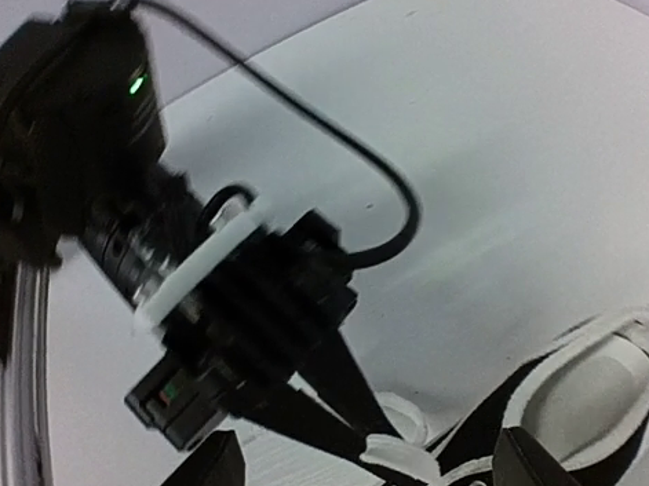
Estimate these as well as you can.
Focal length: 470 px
fingertips to the shoe, forward component along the tool axis only? Answer: 7.6 cm
Determine if the shoe is positioned left of the end effector. Answer: no
